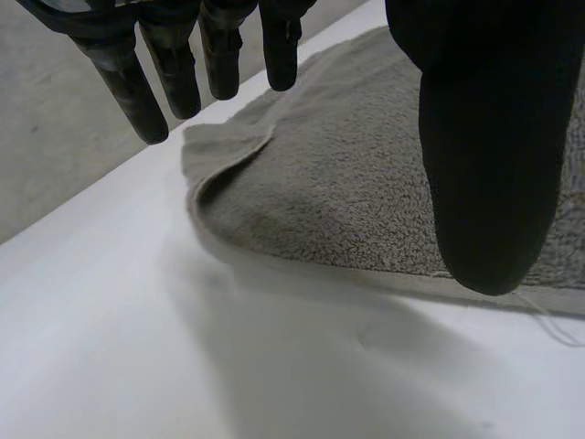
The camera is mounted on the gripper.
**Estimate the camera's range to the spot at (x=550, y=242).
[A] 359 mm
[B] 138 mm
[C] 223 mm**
B

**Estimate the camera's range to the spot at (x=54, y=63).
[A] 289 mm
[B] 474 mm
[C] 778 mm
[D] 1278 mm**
B

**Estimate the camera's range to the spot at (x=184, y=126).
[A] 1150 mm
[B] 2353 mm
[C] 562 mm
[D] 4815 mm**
C

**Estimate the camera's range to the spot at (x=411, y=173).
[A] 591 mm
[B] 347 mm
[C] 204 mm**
C

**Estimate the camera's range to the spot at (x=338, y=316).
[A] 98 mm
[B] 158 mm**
B

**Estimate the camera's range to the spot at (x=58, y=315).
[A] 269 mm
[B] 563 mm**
A

